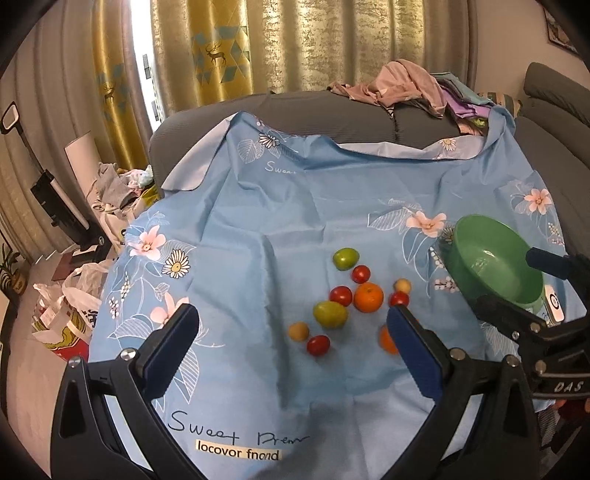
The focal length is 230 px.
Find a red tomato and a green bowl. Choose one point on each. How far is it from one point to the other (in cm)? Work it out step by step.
Red tomato: at (341, 294), depth ≈ 29.6 cm
Green bowl: at (486, 259), depth ≈ 32.3 cm
Difference across the image ≈ 31.2 cm
Depth difference = 32.3 - 29.6 = 2.7 cm
Straight-line distance = √(difference across the image² + depth difference²) = √(31.2² + 2.7²) = 31.3 cm
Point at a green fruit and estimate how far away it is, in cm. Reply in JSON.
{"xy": [330, 314], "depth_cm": 27.0}
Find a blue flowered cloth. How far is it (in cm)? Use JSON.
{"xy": [254, 415], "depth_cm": 19.6}
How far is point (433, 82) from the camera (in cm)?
46.4
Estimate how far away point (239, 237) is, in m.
0.379
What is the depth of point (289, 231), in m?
0.377
